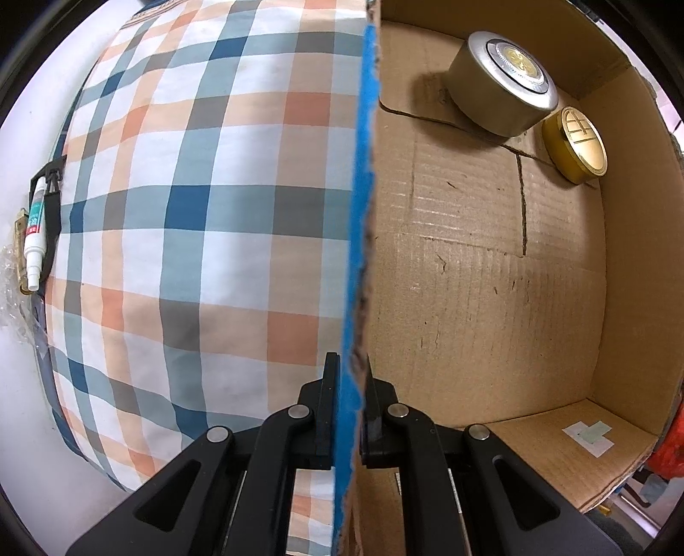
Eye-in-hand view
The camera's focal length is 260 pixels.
| less depth (the spot at pixel (483, 429) vs the spot at pixel (463, 388)) | spot at pixel (483, 429) |
| the spot at pixel (171, 403) depth (from camera) (metres) | 0.166 |
| the spot at pixel (120, 282) depth (metres) | 0.157 |
| distance camera to the spot at pixel (346, 143) (metres) | 0.161 |
